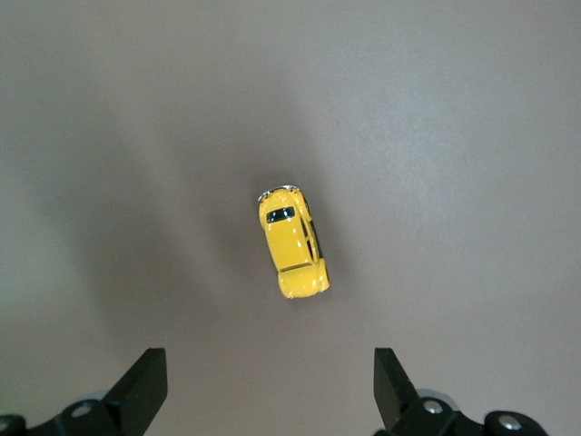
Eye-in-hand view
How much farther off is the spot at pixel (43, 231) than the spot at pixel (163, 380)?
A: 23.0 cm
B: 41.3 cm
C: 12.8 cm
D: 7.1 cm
A
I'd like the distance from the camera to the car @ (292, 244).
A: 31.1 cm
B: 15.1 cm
A
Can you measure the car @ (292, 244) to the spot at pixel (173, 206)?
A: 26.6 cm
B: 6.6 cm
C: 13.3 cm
C
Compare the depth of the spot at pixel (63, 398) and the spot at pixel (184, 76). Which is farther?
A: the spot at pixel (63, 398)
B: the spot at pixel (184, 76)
A
